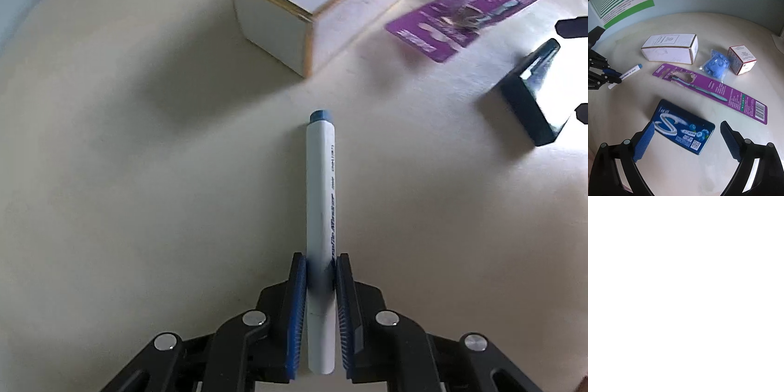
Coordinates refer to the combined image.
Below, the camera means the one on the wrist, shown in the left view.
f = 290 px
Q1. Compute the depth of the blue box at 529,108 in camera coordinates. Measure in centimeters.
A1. 12.7

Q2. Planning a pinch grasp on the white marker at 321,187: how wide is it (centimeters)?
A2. 1.2

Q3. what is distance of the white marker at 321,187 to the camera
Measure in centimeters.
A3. 11.7

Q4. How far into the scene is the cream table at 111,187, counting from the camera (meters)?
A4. 0.114

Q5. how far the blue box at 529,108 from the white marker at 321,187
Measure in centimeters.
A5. 13.0

